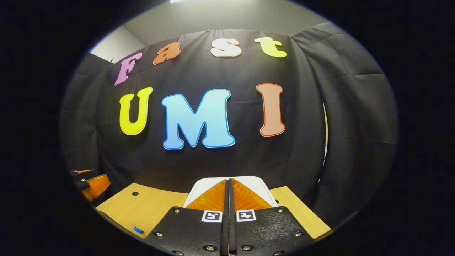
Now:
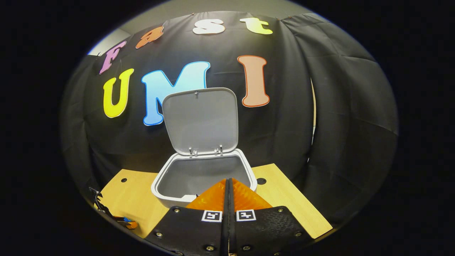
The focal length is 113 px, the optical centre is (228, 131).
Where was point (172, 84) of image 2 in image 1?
[194, 111]
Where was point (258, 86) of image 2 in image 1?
[275, 115]
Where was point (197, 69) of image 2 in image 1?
[217, 98]
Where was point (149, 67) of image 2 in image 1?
[169, 88]
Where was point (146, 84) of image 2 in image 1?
[167, 107]
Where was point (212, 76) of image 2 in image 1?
[232, 105]
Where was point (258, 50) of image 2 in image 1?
[275, 76]
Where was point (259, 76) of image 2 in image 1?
[276, 105]
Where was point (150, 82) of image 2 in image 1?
[171, 106]
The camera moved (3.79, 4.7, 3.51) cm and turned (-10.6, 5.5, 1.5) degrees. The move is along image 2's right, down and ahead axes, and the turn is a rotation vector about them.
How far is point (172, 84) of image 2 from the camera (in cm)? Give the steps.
Match in image 1: (194, 111)
Lens distortion: too large to triangulate
Depth ~ 42.1 cm
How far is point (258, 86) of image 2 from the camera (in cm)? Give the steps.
Match in image 1: (275, 115)
Lens distortion: too large to triangulate
Depth ~ 49.1 cm
